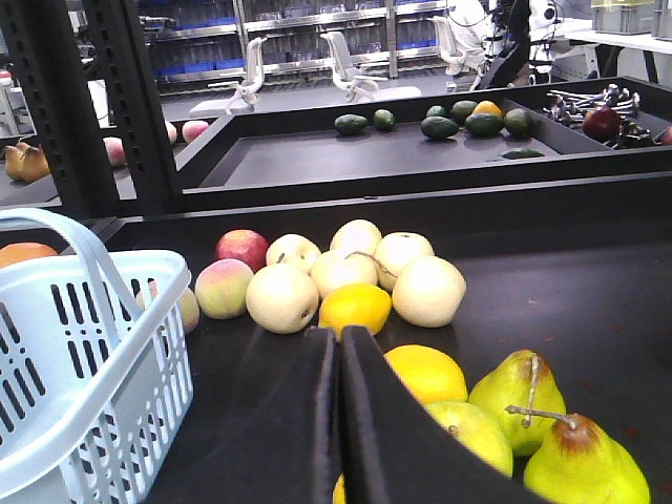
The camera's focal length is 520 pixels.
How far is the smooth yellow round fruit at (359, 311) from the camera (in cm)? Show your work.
Actual size ≈ 8.1 cm
Edges: (319, 311), (390, 311)
Size in pixels = 390 - 319 = 71 px
Distance = focal length * actual size / size in pixels = 520 * 8.1 / 71 = 59.3 cm
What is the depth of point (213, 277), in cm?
65.6
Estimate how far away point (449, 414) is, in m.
0.388
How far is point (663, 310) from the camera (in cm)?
59.2
